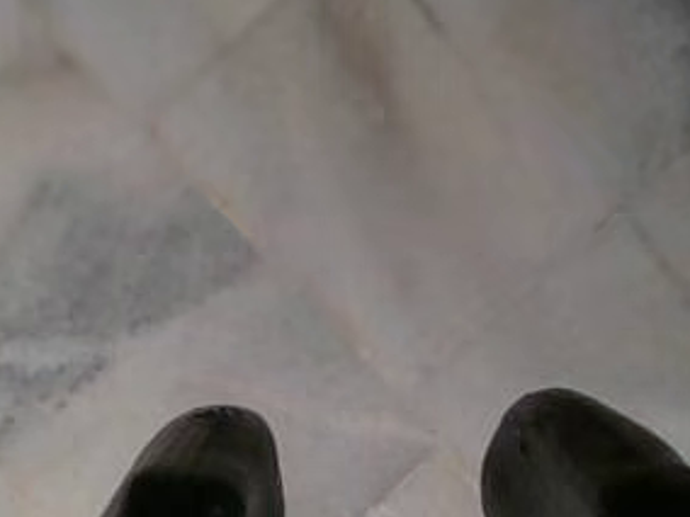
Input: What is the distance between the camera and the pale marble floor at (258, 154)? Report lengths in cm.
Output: Roughly 74.8 cm
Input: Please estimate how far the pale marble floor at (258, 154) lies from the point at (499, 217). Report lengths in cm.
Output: Roughly 18.6 cm
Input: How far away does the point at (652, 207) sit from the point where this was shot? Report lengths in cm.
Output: Roughly 70.0 cm
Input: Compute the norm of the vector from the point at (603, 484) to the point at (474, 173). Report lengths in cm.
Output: Roughly 65.5 cm
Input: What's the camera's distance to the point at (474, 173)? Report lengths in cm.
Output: Roughly 72.1 cm
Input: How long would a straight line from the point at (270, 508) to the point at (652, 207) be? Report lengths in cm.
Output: Roughly 65.2 cm
